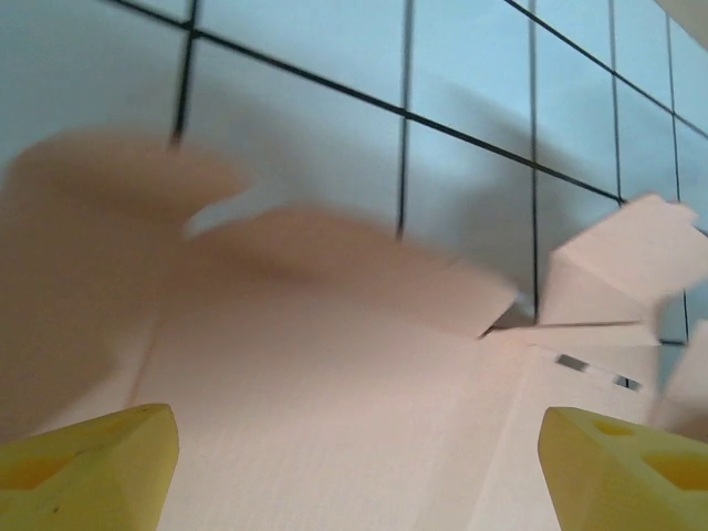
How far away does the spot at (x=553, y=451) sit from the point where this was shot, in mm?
89 mm
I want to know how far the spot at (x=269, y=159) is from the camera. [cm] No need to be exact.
17 cm
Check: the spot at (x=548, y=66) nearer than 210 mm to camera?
no
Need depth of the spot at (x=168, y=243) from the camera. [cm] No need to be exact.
15 cm
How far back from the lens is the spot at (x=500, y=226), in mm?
240 mm
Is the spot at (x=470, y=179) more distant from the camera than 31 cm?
no
